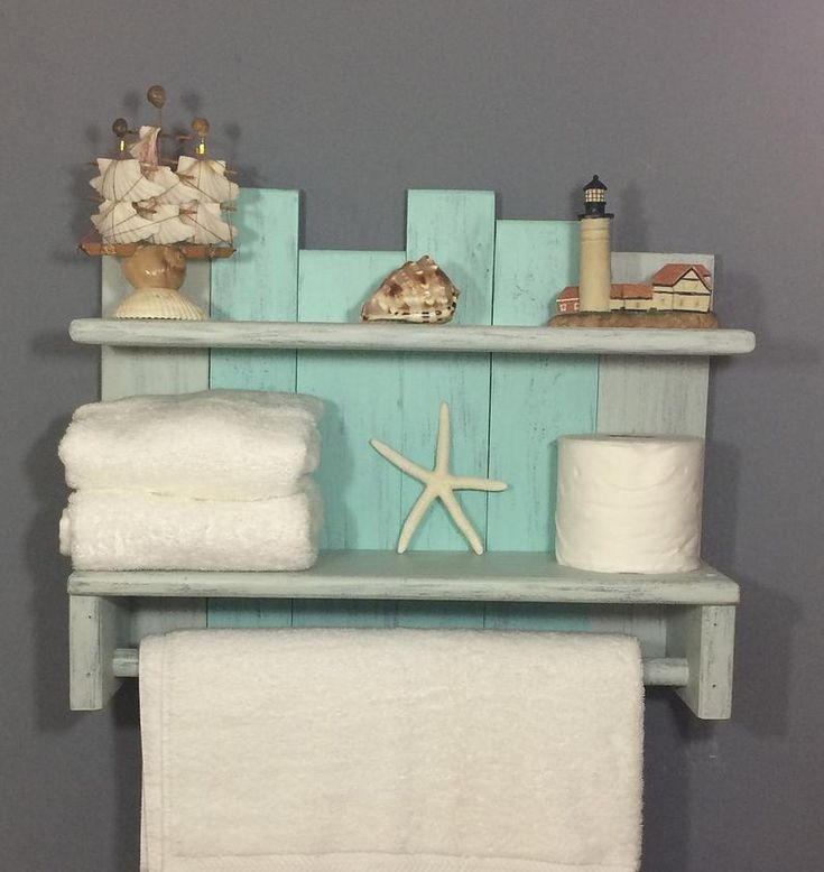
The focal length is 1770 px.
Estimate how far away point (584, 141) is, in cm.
150.9
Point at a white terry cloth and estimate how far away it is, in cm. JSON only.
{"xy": [389, 753], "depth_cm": 140.9}
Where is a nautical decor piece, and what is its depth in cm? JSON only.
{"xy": [159, 213], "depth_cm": 140.5}
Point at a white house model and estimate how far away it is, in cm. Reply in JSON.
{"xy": [655, 293], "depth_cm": 142.7}
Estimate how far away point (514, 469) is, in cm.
151.4
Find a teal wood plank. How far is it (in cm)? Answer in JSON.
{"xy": [256, 370], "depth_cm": 150.3}
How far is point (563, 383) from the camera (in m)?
1.509
